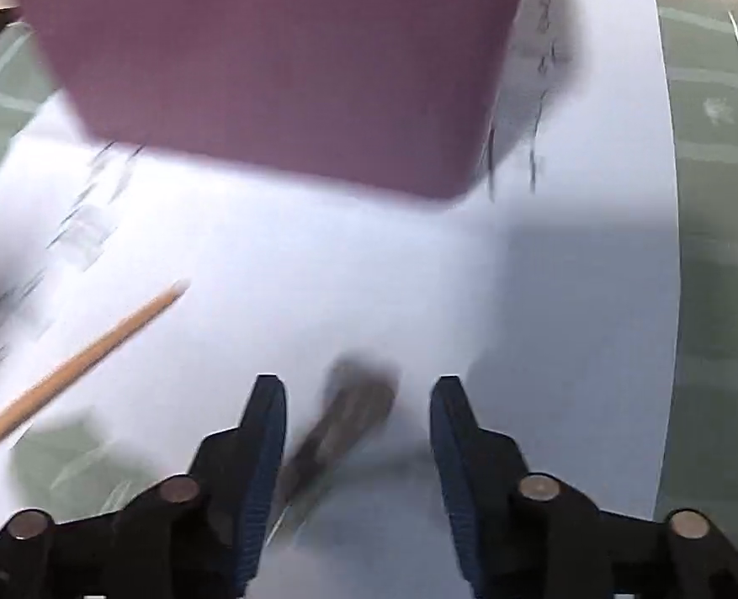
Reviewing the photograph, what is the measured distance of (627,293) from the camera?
0.539ft

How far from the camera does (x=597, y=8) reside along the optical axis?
226 mm

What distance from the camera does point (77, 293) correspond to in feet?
0.568

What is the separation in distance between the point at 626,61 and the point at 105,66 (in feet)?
0.754

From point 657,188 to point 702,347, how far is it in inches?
2.63

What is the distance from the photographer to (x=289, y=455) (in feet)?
0.488

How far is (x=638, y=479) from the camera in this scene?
0.139 metres

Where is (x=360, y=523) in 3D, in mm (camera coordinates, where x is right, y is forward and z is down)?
(-2, 139, 65)

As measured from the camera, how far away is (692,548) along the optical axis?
6.2 cm

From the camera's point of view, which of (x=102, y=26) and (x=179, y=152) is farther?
(x=179, y=152)

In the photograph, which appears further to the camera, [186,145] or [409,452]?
[186,145]

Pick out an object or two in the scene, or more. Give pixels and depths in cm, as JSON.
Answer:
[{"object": "chopstick", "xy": [24, 410], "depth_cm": 15.4}]

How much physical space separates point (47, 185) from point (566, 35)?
259 millimetres

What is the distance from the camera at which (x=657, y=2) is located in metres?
0.221

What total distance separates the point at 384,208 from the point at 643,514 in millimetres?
137

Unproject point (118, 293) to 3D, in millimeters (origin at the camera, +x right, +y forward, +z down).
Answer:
(-91, 173, -1)

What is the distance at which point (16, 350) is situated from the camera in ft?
0.537

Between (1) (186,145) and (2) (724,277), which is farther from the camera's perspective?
(1) (186,145)
